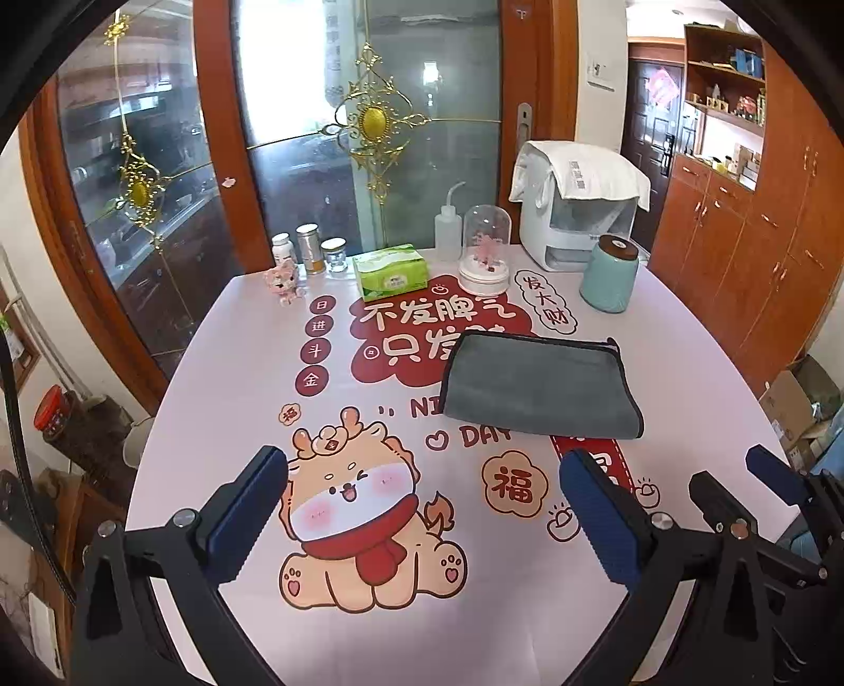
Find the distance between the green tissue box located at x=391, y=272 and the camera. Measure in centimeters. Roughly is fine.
60 centimeters

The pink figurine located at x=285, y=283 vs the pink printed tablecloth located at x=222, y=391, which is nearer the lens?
the pink printed tablecloth

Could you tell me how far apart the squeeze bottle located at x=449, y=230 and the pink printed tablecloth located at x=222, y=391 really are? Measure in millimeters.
562 millimeters

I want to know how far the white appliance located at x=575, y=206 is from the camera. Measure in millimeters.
597 millimeters

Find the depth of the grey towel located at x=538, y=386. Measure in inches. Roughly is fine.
18 inches

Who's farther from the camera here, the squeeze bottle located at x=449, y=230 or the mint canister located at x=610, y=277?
the squeeze bottle

